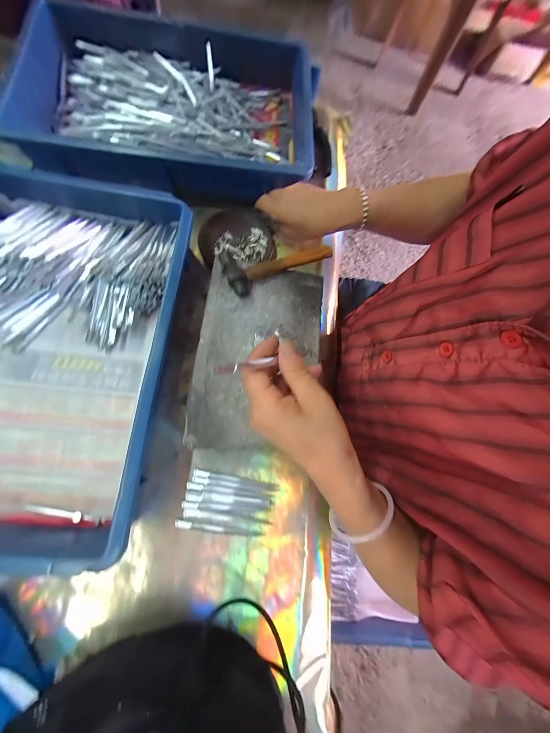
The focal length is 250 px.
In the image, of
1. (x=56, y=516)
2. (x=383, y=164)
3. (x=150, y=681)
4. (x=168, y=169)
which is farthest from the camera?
(x=383, y=164)

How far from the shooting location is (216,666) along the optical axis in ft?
0.814

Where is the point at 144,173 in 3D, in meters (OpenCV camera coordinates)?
(-0.200, -0.296, 0.388)

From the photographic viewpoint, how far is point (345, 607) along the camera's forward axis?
1.687 ft

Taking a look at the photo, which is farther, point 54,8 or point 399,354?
point 54,8

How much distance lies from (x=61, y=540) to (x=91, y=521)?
0.031 meters

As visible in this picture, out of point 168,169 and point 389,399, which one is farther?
point 168,169

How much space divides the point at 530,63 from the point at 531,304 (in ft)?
8.053

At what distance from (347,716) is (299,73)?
1.495m

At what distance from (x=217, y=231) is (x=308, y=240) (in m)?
0.147

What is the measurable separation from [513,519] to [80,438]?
427 mm

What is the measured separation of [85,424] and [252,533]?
248 mm

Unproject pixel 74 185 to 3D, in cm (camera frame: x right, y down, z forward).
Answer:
(-25.7, -23.3, 32.4)

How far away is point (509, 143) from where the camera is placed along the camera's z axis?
0.901ft

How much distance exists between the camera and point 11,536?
255 mm

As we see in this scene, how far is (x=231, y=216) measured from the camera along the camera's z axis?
413 mm

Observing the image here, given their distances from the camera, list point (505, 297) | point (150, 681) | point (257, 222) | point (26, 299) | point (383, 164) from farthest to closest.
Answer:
point (383, 164) → point (257, 222) → point (26, 299) → point (150, 681) → point (505, 297)

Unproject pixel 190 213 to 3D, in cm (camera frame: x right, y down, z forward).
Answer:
(-11.5, -20.7, 34.2)

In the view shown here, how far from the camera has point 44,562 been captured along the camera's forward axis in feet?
0.729

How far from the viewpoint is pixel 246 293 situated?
0.316 meters

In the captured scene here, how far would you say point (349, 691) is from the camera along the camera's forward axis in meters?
0.725

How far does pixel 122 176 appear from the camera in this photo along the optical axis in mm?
402

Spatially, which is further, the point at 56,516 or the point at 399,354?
the point at 56,516
